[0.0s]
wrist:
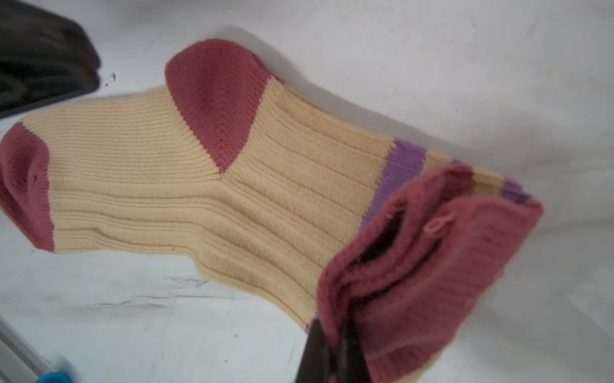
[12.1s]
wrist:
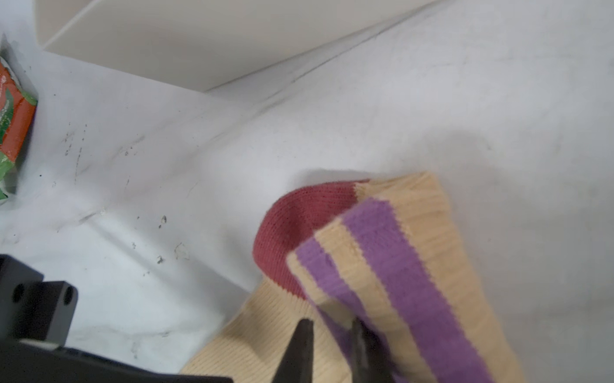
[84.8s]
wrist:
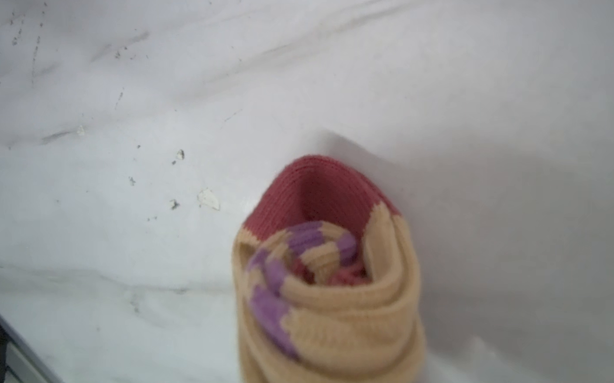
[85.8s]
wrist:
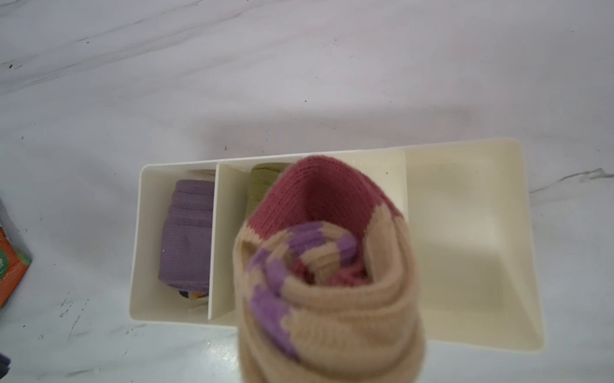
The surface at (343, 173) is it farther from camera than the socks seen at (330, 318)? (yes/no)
yes
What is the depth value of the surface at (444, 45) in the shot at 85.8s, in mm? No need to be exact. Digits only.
256
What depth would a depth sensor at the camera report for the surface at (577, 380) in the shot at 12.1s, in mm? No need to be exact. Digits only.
85
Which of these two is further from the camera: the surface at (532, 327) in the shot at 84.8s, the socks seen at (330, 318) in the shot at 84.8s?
surface at (532, 327) in the shot at 84.8s
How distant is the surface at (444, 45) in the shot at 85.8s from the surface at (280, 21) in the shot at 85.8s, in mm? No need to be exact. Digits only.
174
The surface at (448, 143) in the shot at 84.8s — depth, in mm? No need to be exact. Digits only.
91
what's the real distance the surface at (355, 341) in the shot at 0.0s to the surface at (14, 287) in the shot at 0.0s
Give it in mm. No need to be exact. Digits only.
263
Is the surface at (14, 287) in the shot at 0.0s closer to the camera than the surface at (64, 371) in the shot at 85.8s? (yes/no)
yes
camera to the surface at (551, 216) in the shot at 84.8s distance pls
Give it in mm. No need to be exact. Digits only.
83
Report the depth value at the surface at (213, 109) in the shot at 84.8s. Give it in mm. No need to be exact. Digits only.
129
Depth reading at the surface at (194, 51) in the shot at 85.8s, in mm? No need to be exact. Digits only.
346
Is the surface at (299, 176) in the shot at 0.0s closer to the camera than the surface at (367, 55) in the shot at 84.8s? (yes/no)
no
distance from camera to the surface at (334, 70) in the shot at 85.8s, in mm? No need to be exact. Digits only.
289
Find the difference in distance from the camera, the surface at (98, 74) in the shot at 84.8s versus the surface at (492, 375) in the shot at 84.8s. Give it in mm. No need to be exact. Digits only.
58
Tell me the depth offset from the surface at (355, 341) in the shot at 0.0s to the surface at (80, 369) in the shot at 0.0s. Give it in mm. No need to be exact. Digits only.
129
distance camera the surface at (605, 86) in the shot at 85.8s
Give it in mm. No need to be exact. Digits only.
212
